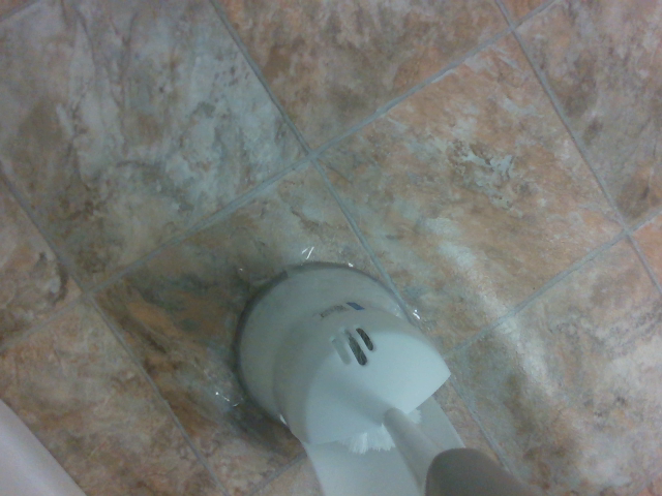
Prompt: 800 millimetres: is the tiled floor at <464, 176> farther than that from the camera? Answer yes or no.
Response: No

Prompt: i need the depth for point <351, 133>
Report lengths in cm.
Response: About 49.1 centimetres

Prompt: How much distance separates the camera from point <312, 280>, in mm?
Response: About 465 millimetres

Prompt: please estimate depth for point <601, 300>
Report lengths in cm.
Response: About 53.6 centimetres

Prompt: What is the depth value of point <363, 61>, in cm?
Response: About 49.0 centimetres

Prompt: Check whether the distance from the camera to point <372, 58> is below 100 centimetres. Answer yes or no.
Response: Yes

